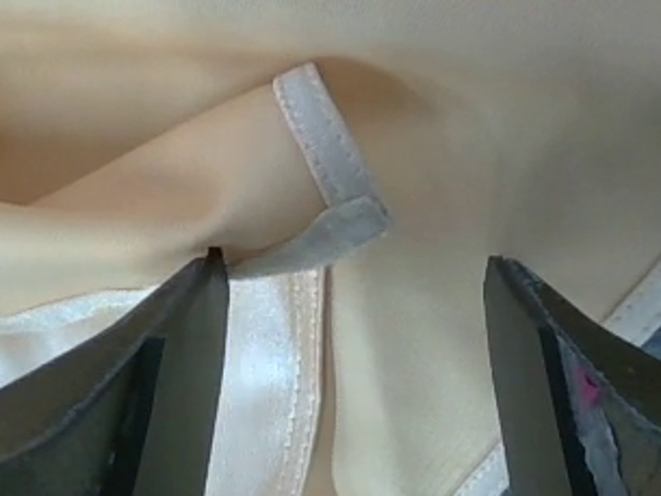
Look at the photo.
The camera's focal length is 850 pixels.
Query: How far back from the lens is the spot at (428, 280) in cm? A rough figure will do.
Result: 17
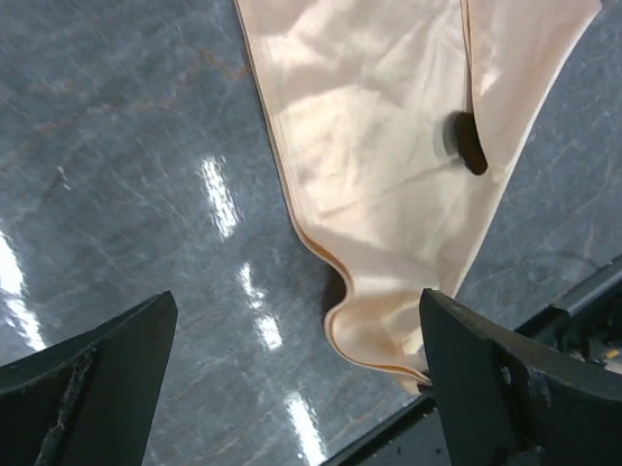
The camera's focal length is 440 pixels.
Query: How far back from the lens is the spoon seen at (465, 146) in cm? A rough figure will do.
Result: 35
